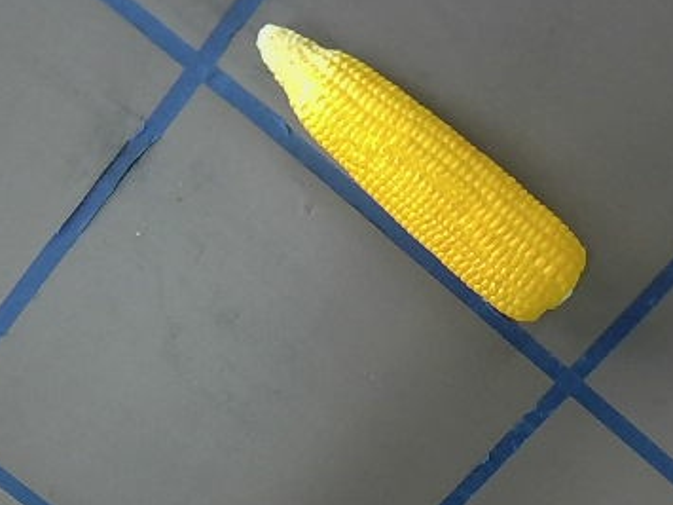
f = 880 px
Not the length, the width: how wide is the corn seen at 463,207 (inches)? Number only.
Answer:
1.8
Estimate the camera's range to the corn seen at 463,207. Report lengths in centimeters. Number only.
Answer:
38.9
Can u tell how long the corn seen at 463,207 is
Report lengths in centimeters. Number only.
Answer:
18.3
